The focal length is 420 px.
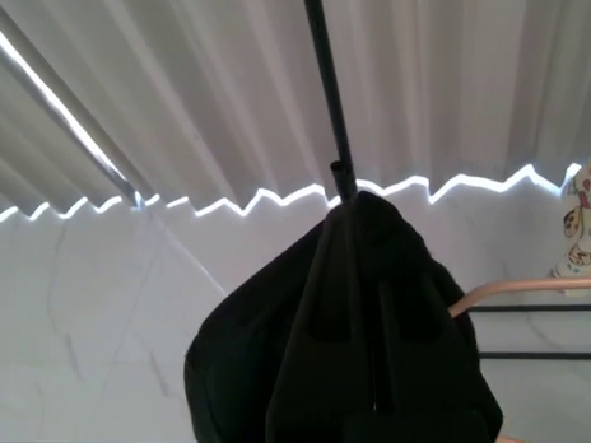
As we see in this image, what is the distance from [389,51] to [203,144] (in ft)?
2.406

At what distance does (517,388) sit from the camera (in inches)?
41.20

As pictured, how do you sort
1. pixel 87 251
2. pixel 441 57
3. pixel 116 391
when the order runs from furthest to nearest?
pixel 87 251 > pixel 116 391 > pixel 441 57

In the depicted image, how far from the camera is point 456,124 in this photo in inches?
51.56

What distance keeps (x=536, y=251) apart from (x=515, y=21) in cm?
69.1

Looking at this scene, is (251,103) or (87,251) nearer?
(251,103)

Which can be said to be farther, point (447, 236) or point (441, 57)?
point (447, 236)

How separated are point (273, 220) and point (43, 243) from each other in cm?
102.1

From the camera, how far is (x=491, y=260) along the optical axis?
128.5 centimetres

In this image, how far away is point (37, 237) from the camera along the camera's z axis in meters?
1.846

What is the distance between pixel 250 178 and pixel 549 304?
112.9 cm

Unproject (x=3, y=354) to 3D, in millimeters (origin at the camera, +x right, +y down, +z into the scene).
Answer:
(-1055, 482, 1538)

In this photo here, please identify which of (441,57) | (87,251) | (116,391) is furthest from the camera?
(87,251)

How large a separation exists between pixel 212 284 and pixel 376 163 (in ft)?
2.421

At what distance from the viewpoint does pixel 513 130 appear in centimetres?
130.5

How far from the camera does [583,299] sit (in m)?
1.109

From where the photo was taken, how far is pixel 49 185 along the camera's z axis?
181.3 cm

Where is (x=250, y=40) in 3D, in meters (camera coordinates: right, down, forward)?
(-0.126, -0.513, 1.173)

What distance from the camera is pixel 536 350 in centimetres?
108.7

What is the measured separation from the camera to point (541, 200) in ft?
4.418

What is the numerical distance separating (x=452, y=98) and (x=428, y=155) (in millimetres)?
228

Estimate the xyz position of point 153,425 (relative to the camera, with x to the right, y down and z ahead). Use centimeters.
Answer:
(-42.4, 61.5, 125.1)
